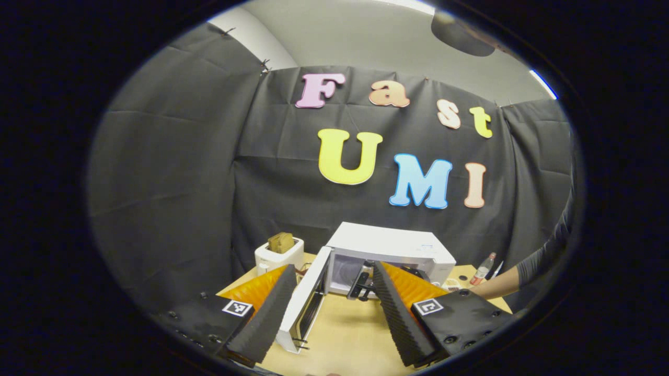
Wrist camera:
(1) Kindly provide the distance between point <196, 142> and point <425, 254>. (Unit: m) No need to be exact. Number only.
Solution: 1.09
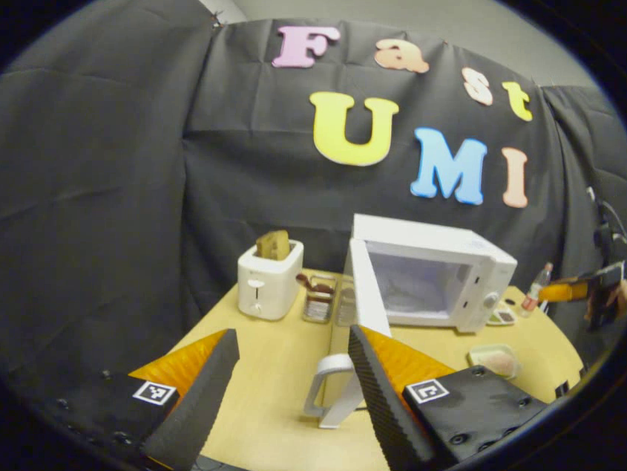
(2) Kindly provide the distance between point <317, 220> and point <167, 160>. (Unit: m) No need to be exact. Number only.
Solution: 0.62
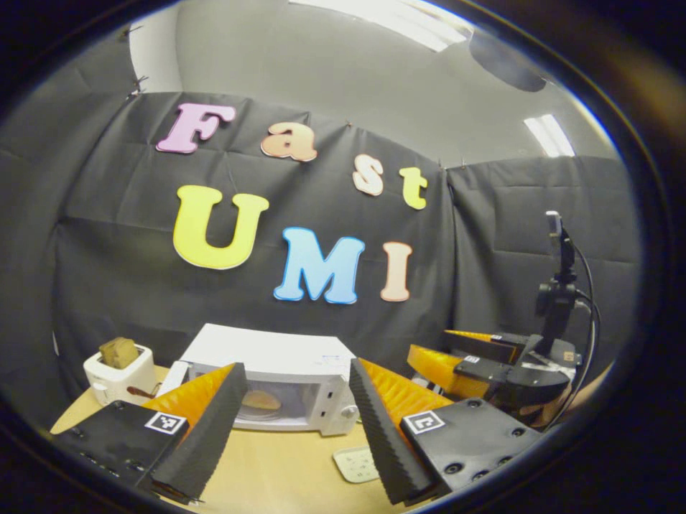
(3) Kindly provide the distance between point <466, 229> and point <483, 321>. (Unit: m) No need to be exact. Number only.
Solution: 0.57
